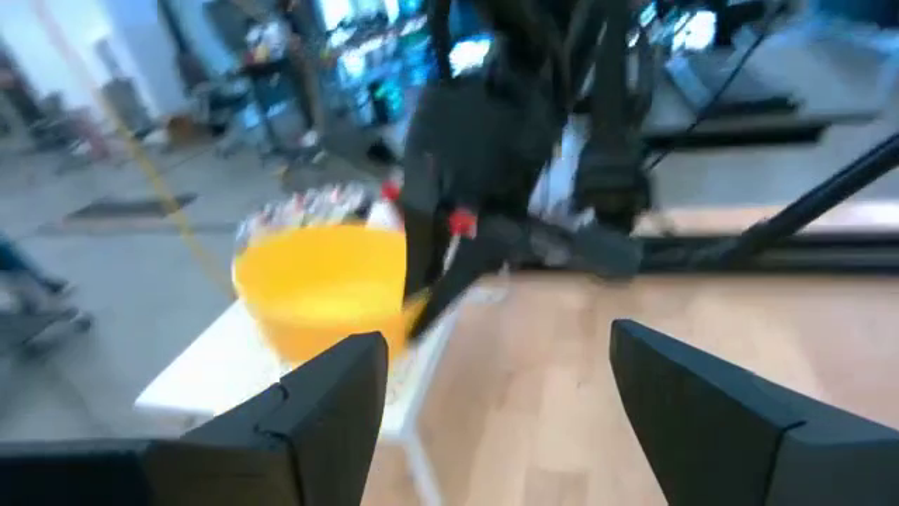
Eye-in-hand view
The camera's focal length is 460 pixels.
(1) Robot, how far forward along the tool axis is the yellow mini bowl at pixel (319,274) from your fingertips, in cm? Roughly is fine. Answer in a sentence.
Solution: The fingertips would draw level with the yellow mini bowl at pixel (319,274) after a forward move of 19 cm.
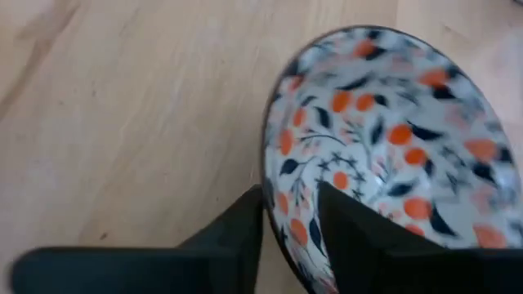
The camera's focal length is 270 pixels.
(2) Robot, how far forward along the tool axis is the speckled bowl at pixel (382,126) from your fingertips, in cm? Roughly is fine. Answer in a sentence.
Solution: The fingertips would draw level with the speckled bowl at pixel (382,126) after a forward move of 3 cm.
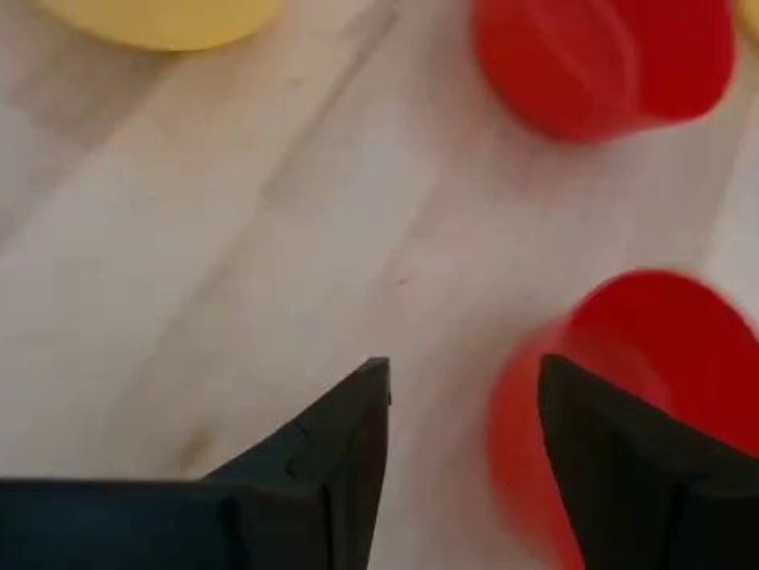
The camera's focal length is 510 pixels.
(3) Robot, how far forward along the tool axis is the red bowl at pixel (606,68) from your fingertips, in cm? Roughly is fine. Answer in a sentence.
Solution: The fingertips would draw level with the red bowl at pixel (606,68) after a forward move of 17 cm.
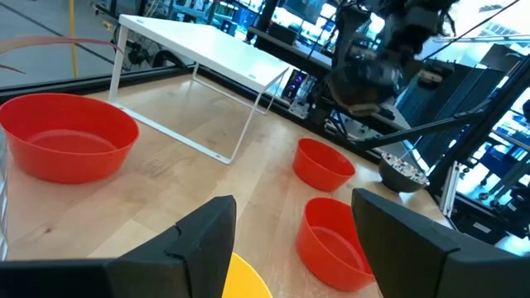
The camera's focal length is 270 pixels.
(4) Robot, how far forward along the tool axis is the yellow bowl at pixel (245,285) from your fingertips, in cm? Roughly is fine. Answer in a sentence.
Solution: The fingertips would draw level with the yellow bowl at pixel (245,285) after a forward move of 6 cm.
